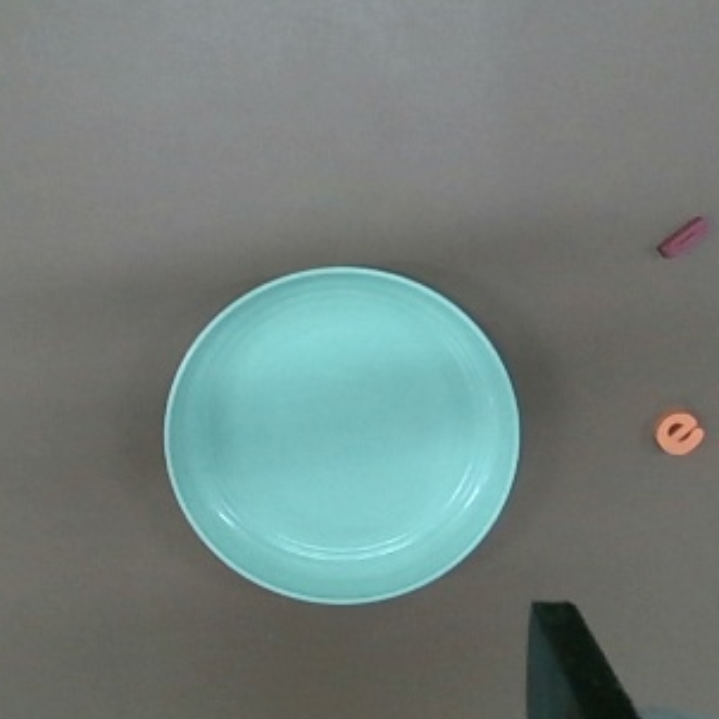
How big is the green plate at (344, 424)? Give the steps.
Actual size: about 19.6 cm
Edge pixels: (221, 557), (463, 314)
Apparent size = sqrt((463 - 221)^2 + (557 - 314)^2) = 343 px
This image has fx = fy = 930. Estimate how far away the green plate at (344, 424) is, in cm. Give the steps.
Distance = focal length * actual size / apparent size = 930 * 19.6 / 343 = 53.1 cm
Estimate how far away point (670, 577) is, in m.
0.550
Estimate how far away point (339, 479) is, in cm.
53.9
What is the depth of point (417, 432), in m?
0.532
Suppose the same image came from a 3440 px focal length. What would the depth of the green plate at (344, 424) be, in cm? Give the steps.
Distance = focal length * actual size / apparent size = 3440 * 19.6 / 343 = 196.6 cm
